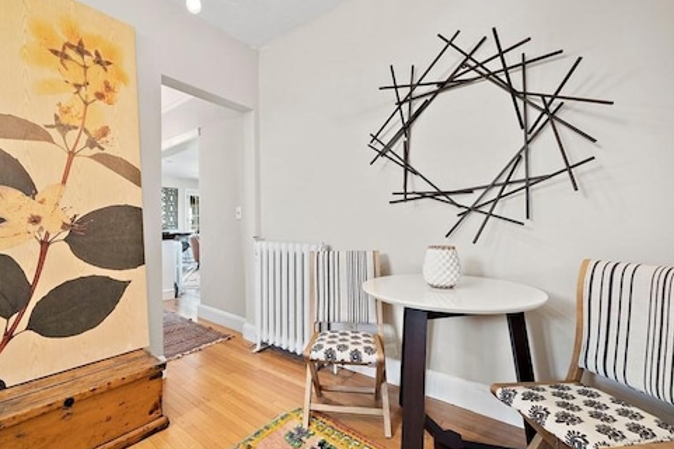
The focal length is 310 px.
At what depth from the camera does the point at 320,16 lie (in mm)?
2462

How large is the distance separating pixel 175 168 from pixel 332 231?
6.46 meters

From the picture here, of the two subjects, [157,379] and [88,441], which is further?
[157,379]

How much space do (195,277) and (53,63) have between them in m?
5.45

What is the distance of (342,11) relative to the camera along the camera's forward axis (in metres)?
2.35

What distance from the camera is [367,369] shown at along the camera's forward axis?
7.51 ft

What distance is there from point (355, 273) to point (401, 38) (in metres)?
1.59

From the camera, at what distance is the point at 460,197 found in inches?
75.3

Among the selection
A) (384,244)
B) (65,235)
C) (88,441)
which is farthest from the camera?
(384,244)

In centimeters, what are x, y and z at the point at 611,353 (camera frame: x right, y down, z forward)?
(102, 48, 128)

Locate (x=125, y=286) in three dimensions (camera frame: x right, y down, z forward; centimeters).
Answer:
(-131, 38, 183)

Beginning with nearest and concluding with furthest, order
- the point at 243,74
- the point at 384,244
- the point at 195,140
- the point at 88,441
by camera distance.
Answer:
the point at 88,441 → the point at 384,244 → the point at 243,74 → the point at 195,140

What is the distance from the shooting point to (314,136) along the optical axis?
2.51 m

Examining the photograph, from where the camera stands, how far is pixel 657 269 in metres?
1.22

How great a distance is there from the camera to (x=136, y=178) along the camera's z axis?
1898 millimetres

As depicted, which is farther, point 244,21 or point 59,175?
point 244,21

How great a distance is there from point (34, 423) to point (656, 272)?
8.07 ft

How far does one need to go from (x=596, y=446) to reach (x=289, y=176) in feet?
7.57

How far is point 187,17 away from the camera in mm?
2292

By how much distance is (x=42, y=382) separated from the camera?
1412mm

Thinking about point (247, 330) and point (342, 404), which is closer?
point (342, 404)

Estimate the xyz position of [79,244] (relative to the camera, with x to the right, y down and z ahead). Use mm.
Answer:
(-1468, 109, 1652)

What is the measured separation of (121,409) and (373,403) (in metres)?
1.37
